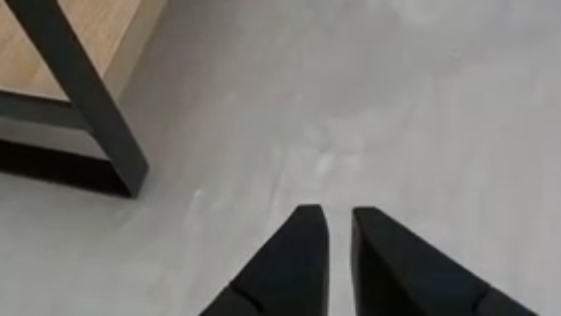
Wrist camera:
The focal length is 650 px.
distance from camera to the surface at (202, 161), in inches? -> ~8.2 in.
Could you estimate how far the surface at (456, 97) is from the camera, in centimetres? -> ~21.0 cm.
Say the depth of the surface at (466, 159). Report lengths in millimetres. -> ~198 mm.
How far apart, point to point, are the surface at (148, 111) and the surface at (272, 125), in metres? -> ~0.043 m.
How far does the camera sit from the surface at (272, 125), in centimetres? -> ~21.2 cm.
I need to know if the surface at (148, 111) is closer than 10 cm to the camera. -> No.
